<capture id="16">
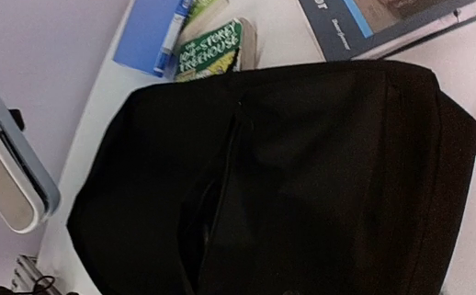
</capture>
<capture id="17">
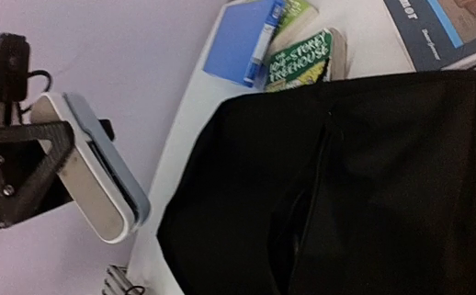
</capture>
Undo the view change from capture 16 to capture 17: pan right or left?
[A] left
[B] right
B
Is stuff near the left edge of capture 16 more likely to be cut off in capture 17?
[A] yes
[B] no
B
